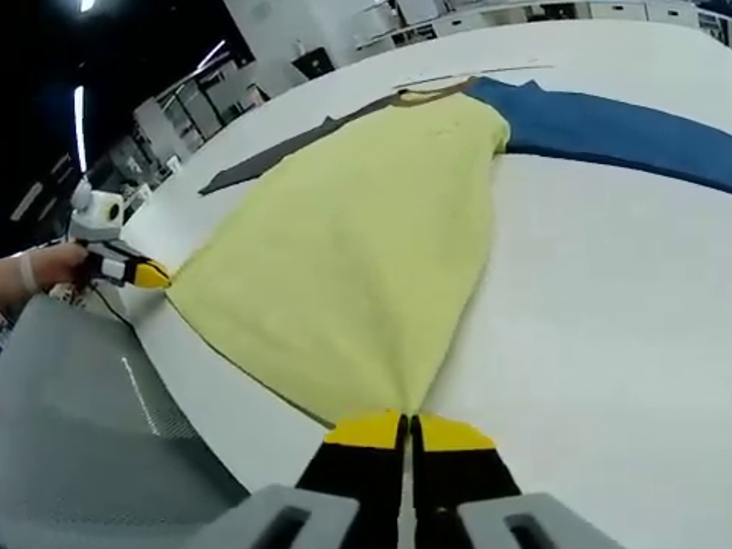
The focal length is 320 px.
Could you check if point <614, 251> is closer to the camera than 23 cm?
Yes
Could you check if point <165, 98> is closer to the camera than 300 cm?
No
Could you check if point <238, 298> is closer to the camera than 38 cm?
Yes
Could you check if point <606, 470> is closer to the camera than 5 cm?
No
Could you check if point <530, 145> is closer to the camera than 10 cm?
No
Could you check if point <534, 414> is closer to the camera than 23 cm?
Yes
